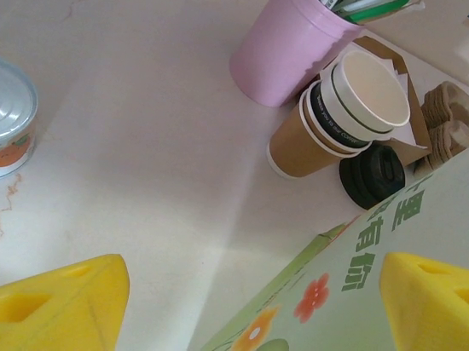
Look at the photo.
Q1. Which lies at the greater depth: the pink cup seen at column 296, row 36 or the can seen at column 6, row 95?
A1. the pink cup

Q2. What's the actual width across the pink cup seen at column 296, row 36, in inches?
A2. 3.7 in

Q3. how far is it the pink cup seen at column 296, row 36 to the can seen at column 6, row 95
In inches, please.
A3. 10.7 in

